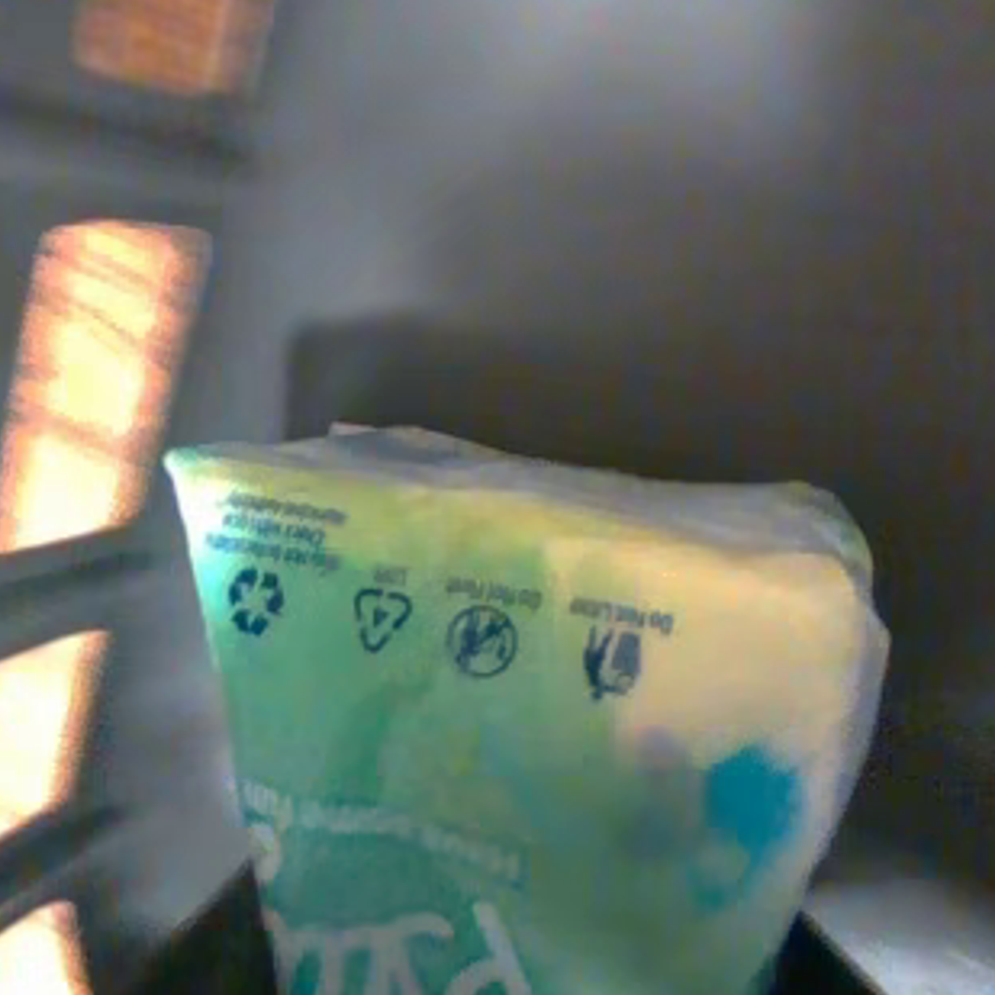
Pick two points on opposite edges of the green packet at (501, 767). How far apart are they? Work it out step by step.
True span ≈ 4.1 cm
Edges: (233, 767), (858, 767)
Span in pixels = 858 − 233 = 625 px
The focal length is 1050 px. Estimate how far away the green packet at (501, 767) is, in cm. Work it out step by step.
Depth = focal length × true span ÷ span in pixels = 1050 × 4.1 ÷ 625 = 6.9 cm
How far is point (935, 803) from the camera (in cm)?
9.1
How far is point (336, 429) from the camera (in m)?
0.09
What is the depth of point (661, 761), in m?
0.06
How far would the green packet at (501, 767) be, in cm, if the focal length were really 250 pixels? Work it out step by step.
Depth = focal length × true span ÷ span in pixels = 250 × 4.1 ÷ 625 = 1.6 cm
